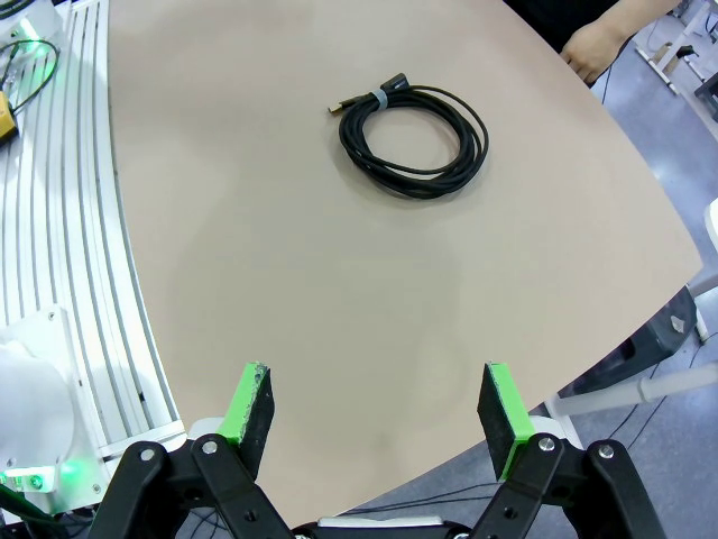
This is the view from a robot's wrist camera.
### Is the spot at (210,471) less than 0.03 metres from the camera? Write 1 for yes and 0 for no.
0

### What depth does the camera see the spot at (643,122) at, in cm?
190.8 centimetres

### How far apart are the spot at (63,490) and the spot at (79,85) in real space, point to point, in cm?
64.5 centimetres

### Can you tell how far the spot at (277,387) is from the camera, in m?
0.282 metres

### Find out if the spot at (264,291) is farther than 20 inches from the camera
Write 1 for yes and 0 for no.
0

